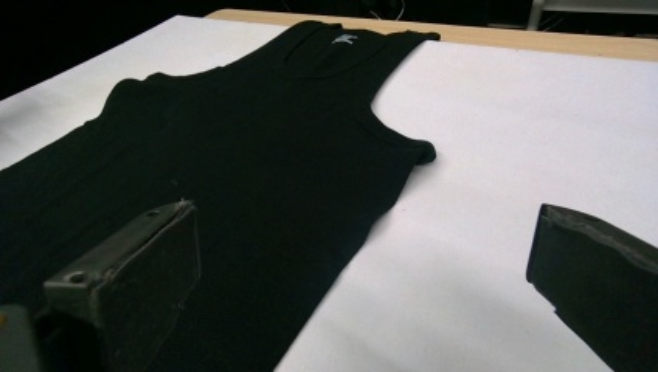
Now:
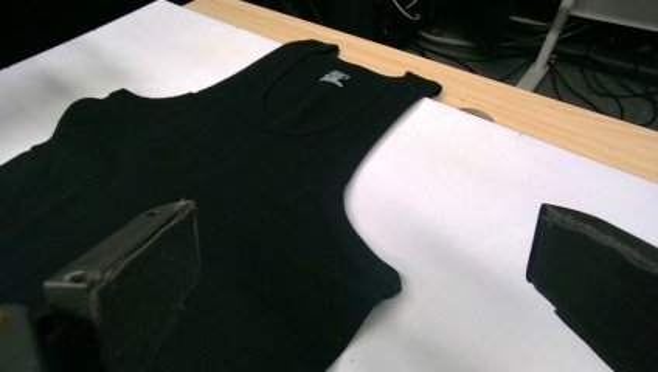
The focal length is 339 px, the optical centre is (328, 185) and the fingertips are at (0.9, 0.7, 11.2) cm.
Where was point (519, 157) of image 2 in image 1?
[519, 64]
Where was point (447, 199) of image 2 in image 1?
[462, 97]
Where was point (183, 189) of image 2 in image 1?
[223, 129]
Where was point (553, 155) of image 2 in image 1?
[549, 58]
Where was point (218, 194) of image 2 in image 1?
[256, 125]
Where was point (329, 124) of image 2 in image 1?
[347, 67]
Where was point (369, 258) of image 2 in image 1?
[401, 139]
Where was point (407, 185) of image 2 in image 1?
[425, 94]
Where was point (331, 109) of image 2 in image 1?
[346, 58]
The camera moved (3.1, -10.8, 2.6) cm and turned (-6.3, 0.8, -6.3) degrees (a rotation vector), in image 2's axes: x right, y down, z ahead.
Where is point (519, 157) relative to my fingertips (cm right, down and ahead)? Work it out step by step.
In image 1: (519, 64)
Lens distortion: small
Corrected for the turn = (519, 64) rotated by (6.3, -0.8, 6.3) degrees = (535, 44)
Disparity in y = 44 - 157 = -113 px
Pixels from centre = 44 - 185 = -141 px
Depth = (focal length · move down - pixels from centre · move ahead) / disparity = (339 · (-10.8) - (-141) · 2.6) / (-113) = (-3661.2 - (-366.6)) / (-113) = -3294.6 / (-113) = 29.2 cm
Right of the camera = (x - centre x) · depth / focal length = (519 - 328) · 29.2 / 339 = 16.5 cm
Down from the camera = (y - centre y) · depth / focal length = (157 - 185) · 29.2 / 339 = -2.4 cm
From the fingertips = (right, down, depth) - fingertips = (16.5, -2.4, 29.2) - (0.9, 0.7, 11.2) = (15.6, -3.1, 18.0) cm
Would the fingertips close on that exact spot? no
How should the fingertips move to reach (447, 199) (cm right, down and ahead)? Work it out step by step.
In image 1: (462, 97)
Lens distortion: small
Corrected for the turn = (462, 97) rotated by (6.3, -0.8, 6.3) degrees = (472, 72)
Disparity in y = 72 - 199 = -127 px
Pixels from centre = 72 - 185 = -113 px
Depth = (focal length · move down - pixels from centre · move ahead) / disparity = (339 · (-10.8) - (-113) · 2.6) / (-127) = (-3661.2 - (-293.8)) / (-127) = -3367.4 / (-127) = 26.5 cm
Right of the camera = (x - centre x) · depth / focal length = (447 - 328) · 26.5 / 339 = 9.3 cm
Down from the camera = (y - centre y) · depth / focal length = (199 - 185) · 26.5 / 339 = 1.1 cm
From the fingertips = (right, down, depth) - fingertips = (9.3, 1.1, 26.5) - (0.9, 0.7, 11.2) = (8.4, 0.4, 15.3) cm
Would the fingertips close on that exact spot? no
